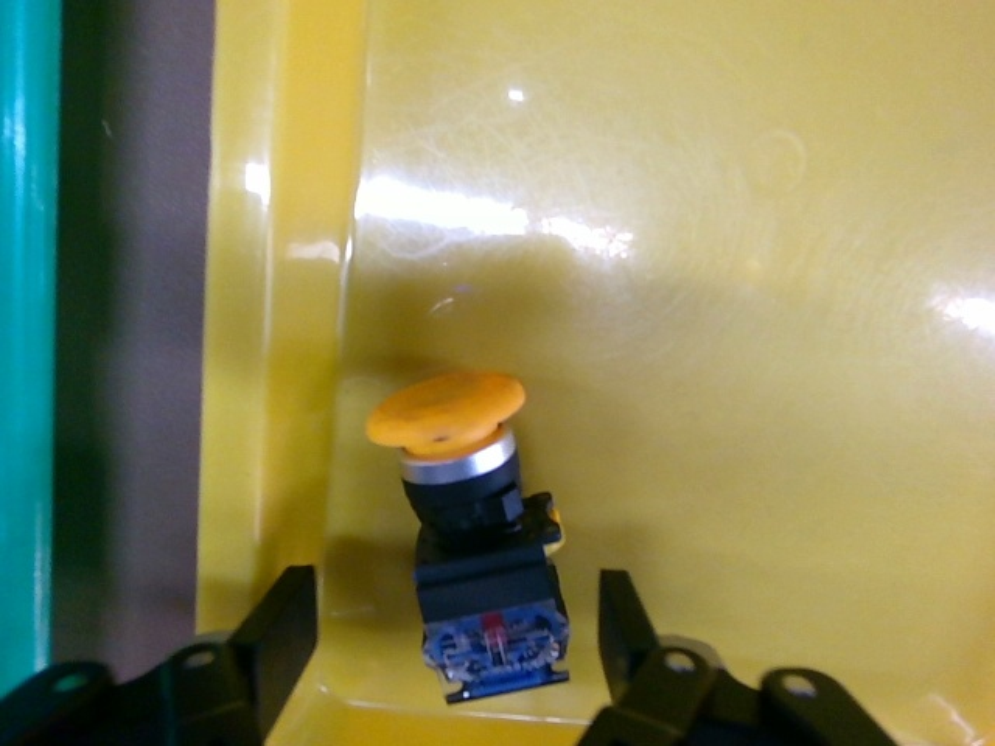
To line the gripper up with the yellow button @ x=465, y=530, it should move 0.2 centimetres right and 2.4 centimetres up.
